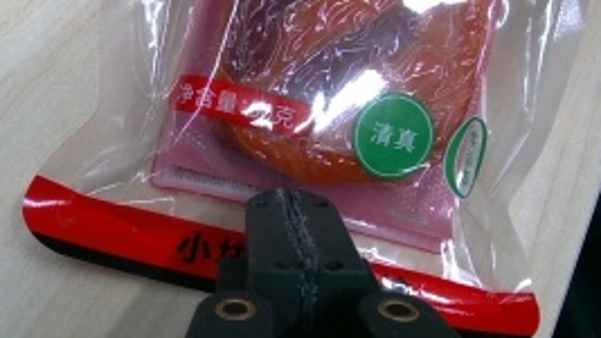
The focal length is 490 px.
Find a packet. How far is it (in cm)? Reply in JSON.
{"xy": [336, 64], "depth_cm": 10.3}
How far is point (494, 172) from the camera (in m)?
0.13
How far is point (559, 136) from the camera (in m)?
0.14
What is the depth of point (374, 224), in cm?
9.7
